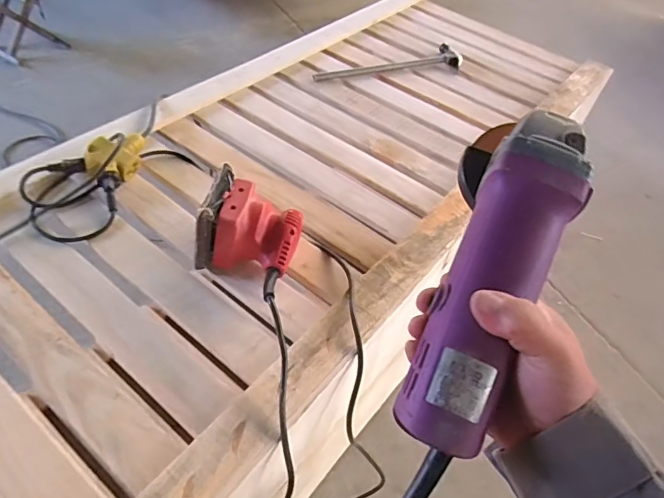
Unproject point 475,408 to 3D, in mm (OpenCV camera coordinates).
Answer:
(87, 96, 290)

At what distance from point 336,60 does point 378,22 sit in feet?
0.747

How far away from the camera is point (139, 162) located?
79.0 centimetres

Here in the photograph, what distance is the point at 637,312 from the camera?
1.362m

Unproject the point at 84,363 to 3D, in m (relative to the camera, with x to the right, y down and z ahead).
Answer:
(-0.290, 0.134, 0.563)

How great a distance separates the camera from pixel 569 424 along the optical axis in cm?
29.0

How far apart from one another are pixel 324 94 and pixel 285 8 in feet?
5.714

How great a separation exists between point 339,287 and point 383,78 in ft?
1.978

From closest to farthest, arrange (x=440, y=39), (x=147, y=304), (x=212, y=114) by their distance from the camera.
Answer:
(x=147, y=304) < (x=212, y=114) < (x=440, y=39)

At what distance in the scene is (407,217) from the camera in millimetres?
757

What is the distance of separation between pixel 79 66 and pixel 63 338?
70.02 inches

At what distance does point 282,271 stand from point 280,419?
188 mm

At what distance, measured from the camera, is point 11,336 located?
1.916 feet

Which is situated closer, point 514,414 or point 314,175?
point 514,414

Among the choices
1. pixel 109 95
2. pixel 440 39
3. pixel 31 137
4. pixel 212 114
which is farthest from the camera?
pixel 109 95

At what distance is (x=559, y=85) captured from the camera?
1.072 meters

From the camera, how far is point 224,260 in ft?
2.121

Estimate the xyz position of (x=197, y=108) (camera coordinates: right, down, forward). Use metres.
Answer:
(-0.261, -0.273, 0.935)

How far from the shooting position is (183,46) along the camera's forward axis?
7.248 feet

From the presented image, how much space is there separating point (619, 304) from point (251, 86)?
115.2 cm

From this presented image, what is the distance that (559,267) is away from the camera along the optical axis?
4.704ft

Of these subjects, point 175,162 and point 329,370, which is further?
point 175,162
